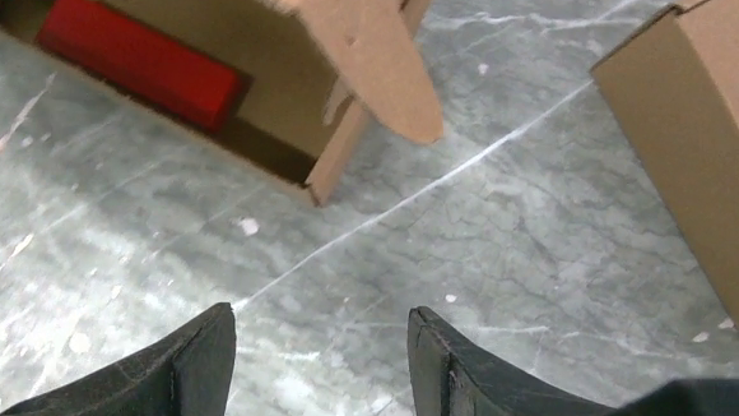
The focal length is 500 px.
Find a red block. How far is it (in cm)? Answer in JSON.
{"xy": [97, 38], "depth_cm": 21.5}
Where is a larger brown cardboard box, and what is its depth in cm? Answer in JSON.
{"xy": [250, 23], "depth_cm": 23.1}
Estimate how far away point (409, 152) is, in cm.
23.3
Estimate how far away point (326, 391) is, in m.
0.229
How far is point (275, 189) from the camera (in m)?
0.232
